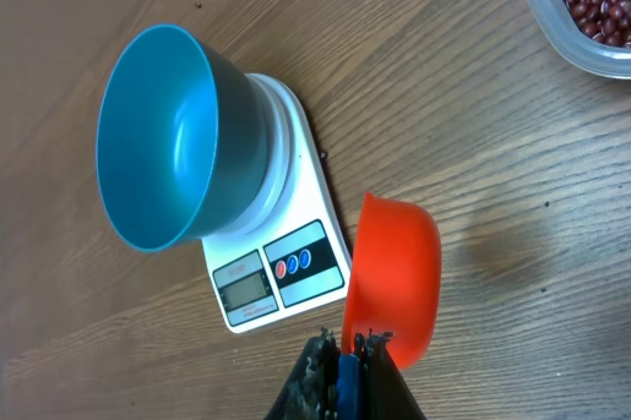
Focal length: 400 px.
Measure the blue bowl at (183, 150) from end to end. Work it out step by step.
Actual span ≈ 15.9 cm
Edges: (153, 27), (199, 236)
Span in pixels = √((199 - 153)² + (236 - 27)²) = 214 px
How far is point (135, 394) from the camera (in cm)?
48.5
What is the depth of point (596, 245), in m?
0.222
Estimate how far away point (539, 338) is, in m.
0.237
